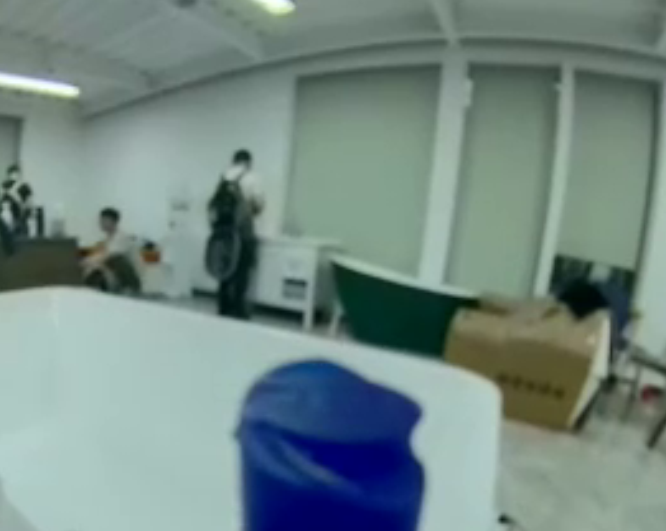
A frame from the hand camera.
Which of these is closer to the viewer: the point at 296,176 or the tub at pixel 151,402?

Between the point at 296,176 and the tub at pixel 151,402, the one closer to the camera is the tub at pixel 151,402.

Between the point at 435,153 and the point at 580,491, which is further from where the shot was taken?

In terms of distance to the camera, between the point at 580,491 and the point at 435,153 the larger belongs to the point at 435,153.

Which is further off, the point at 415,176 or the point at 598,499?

Between the point at 415,176 and the point at 598,499, the object deeper in the scene is the point at 415,176.

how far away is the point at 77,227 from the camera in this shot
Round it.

From the lens, the point at 77,227 is about 5.4 m away.

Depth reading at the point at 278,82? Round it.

The distance between the camera and the point at 278,82 comes out to 4.2 m.

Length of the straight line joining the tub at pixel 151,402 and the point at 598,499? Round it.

The segment joining the tub at pixel 151,402 and the point at 598,499 has a length of 1.6 m.

